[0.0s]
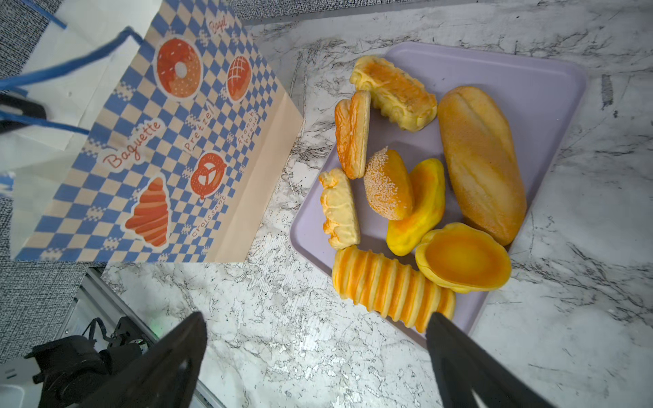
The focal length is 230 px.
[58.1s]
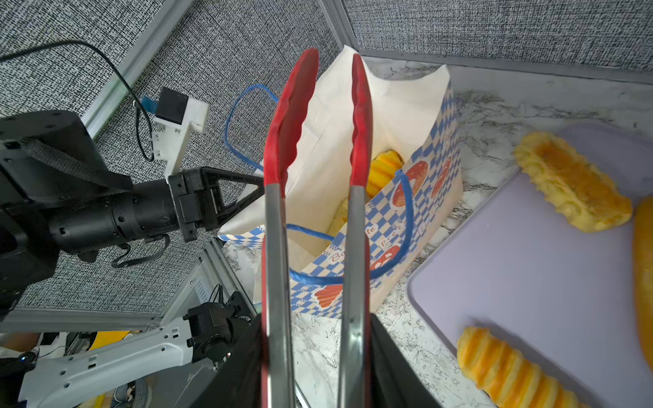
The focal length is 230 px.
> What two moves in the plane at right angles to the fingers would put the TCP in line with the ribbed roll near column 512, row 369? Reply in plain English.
To point right at the ribbed roll near column 512, row 369, I need to shift 9.1 in right and 8.0 in down.
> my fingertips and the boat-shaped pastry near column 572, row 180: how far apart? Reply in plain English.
The boat-shaped pastry near column 572, row 180 is located 15.9 in from the end effector's fingertips.
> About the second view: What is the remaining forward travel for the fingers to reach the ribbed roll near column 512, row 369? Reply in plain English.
The fingertips would draw level with the ribbed roll near column 512, row 369 after a forward move of 3.5 in.
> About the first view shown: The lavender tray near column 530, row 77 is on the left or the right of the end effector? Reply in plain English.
For alignment with the lavender tray near column 530, row 77, the direction of travel is right.
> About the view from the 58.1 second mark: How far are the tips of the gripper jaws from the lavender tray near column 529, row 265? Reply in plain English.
Distance from the fingertips to the lavender tray near column 529, row 265: 15.2 in.
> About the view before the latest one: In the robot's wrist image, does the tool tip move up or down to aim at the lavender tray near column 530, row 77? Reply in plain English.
To aim directly at the lavender tray near column 530, row 77, the end effector must shift, in its own camera frame, up.
